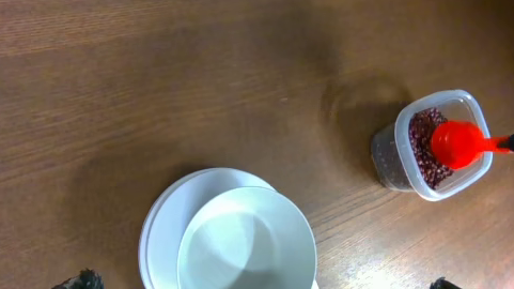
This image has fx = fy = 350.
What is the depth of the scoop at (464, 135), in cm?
42.3
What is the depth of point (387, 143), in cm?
42.3
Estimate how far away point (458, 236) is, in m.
0.52
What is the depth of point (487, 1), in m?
0.65
